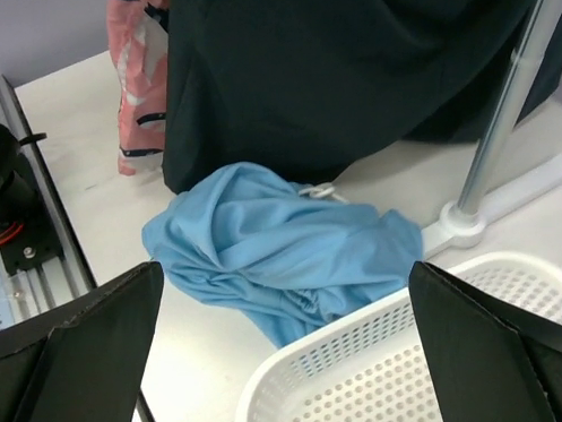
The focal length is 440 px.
<question>the spot at (520,233) or the spot at (447,291) nearer to camera</question>
<answer>spot at (447,291)</answer>
<question>The spot at (435,96) closer than 8 inches to the lens? Reply YES or NO.</question>
<answer>NO.</answer>
<question>What's the length of the vector from the spot at (6,199) to the spot at (104,113)? In inches, please. No need to be exact. Leave out the unit.</question>
<answer>9</answer>
<question>Hey, which is nearer the camera, the spot at (191,152) or the spot at (104,113)?</question>
<answer>spot at (191,152)</answer>
<question>Determine the distance from the spot at (447,291) to the spot at (191,152). In inches, please. No need to be exact. Leave out the unit.</question>
<answer>16</answer>
<question>Hey, which is nearer the camera, the spot at (6,199) or the spot at (405,414)?</question>
<answer>spot at (405,414)</answer>
<question>Could you work out the distance between the spot at (435,96) and the spot at (405,414)? In inches, please. No need to be exact. Leave out the unit.</question>
<answer>13</answer>
